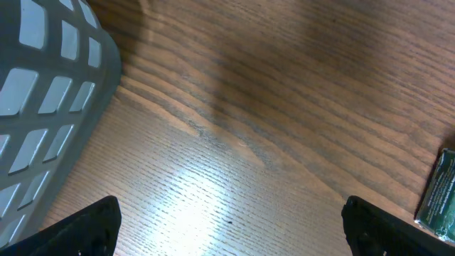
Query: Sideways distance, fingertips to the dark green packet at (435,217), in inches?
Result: 6 inches right
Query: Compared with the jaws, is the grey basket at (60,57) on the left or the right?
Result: left
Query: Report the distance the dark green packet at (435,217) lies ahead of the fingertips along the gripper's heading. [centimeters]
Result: 5 centimeters
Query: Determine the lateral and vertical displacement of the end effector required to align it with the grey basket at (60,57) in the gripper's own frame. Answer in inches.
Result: 3 inches left and 2 inches up
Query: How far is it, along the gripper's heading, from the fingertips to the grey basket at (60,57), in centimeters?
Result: 5 centimeters
